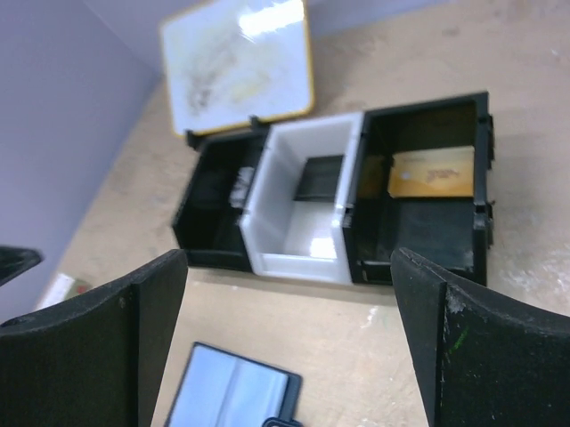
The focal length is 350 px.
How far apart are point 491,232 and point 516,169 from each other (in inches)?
3.86

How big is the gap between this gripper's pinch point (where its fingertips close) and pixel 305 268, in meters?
0.228

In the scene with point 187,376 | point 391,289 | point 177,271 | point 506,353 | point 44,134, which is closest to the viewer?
point 506,353

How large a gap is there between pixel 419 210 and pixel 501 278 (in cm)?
10.3

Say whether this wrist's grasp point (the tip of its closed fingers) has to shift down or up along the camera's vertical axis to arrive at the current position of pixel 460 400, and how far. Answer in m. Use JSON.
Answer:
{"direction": "down", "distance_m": 0.032}

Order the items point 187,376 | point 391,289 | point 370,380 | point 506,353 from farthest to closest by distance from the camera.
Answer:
1. point 187,376
2. point 391,289
3. point 370,380
4. point 506,353

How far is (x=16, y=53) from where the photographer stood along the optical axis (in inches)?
26.34

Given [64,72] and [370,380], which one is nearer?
[370,380]

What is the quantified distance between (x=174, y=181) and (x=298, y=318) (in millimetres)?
382

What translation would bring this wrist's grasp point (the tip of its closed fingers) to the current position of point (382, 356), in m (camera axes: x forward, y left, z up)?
(0.182, -0.089, -0.116)

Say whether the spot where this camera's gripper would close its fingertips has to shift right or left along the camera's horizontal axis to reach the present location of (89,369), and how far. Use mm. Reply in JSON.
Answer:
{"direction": "left", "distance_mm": 45}

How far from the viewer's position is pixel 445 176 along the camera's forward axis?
37.1 cm

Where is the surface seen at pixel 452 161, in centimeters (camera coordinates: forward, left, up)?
(37.5, -17.5, 6.1)

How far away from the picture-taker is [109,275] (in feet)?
2.004

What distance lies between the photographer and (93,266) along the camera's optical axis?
645 mm

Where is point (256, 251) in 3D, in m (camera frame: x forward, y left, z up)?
(0.400, 0.039, -0.038)

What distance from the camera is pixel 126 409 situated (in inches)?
3.78

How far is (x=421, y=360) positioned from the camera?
0.117 meters

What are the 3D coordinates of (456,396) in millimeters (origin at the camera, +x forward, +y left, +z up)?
(93, -44, -48)

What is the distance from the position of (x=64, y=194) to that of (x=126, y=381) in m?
0.799

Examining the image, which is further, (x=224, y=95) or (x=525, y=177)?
(x=224, y=95)

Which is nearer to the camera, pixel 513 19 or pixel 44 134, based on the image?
pixel 513 19

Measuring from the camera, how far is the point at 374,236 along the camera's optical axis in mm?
370

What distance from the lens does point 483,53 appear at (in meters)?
0.433

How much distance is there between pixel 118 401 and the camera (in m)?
0.092

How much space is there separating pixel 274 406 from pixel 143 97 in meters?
0.821

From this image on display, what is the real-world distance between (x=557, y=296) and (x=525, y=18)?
349 millimetres
